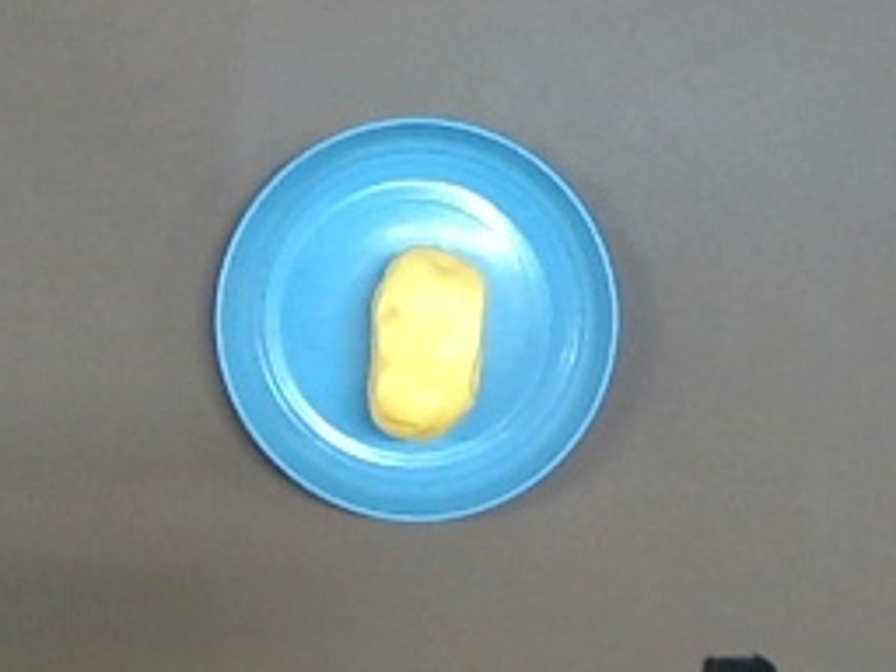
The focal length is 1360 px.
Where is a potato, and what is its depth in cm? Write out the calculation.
Position in the image: (421, 344)
Edge pixels: (422, 440), (433, 248)
Apparent size = sqrt((433 - 422)^2 + (440 - 248)^2) = 192 px
Physical size: about 9.1 cm
Depth = focal length * physical size / apparent size = 1360 * 9.1 / 192 = 64.5 cm
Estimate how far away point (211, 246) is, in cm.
68.7
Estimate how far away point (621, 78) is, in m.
0.69
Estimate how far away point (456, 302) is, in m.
0.64
